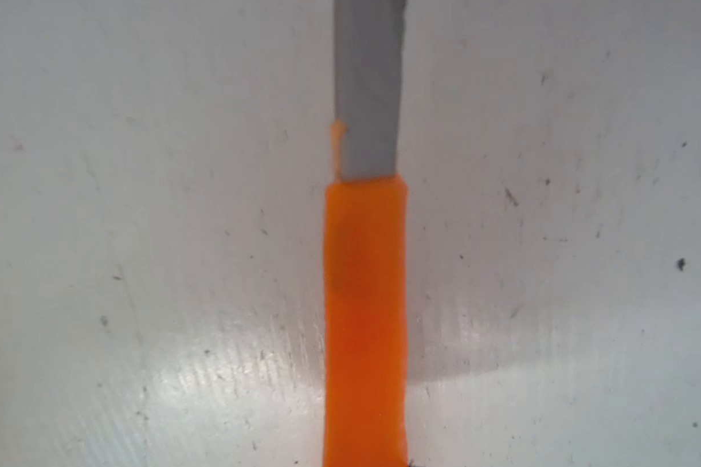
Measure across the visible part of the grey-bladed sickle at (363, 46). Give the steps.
Actual size ≈ 1.5 cm
Edge pixels: (334, 46), (402, 46)
Size in pixels = 402 − 334 = 68 px
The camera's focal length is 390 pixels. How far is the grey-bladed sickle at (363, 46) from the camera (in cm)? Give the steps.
Depth = focal length × actual size ÷ size in pixels = 390 × 1.5 ÷ 68 = 8.6 cm
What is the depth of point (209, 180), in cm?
9.3
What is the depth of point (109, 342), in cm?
10.4
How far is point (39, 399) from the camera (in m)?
0.109
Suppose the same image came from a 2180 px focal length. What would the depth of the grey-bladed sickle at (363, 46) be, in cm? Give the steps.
Depth = focal length × actual size ÷ size in pixels = 2180 × 1.5 ÷ 68 = 48.1 cm
